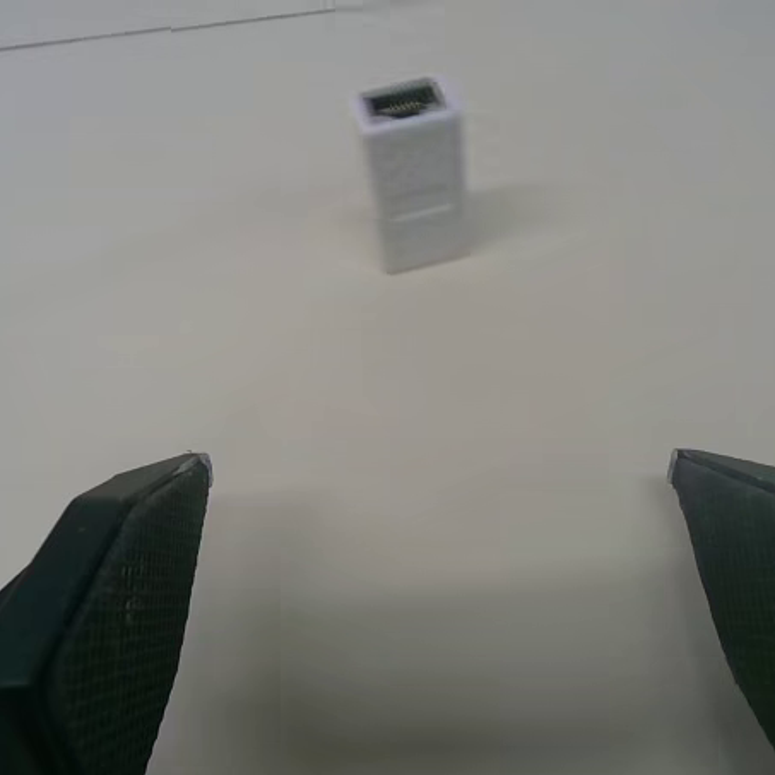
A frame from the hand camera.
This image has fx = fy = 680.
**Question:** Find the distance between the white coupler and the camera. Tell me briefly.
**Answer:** I'd estimate 4.7 inches.

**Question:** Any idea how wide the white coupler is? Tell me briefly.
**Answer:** Roughly 0.7 inches.

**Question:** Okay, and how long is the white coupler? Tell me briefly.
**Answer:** Somewhere around 1.4 inches.

